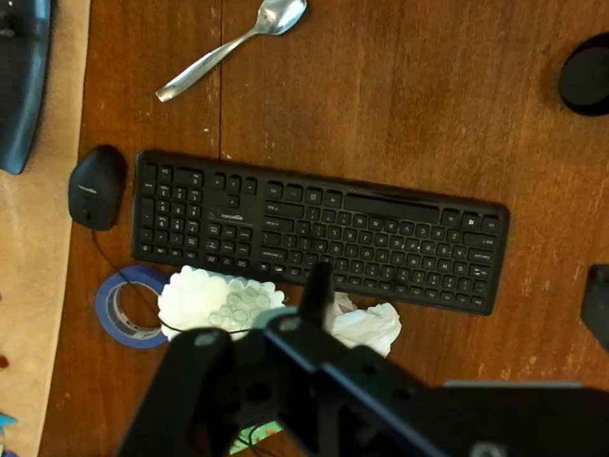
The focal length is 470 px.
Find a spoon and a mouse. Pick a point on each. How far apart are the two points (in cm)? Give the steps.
Spoon: at (214, 60), depth ≈ 52.8 cm
Mouse: at (94, 186), depth ≈ 55.3 cm
Gap in the image plane ≈ 20.6 cm
Depth gap = 55.3 − 52.8 = 2.5 cm
Total distance = √(gap in the image plane² + depth gap²) = √(20.6² + 2.5²) = 20.8 cm
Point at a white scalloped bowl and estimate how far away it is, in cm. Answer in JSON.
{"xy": [195, 294], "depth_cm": 55.9}
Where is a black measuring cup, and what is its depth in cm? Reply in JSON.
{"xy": [601, 76], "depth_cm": 50.8}
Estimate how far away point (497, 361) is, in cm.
61.3
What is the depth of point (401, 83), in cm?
52.7
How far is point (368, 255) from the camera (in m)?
0.57
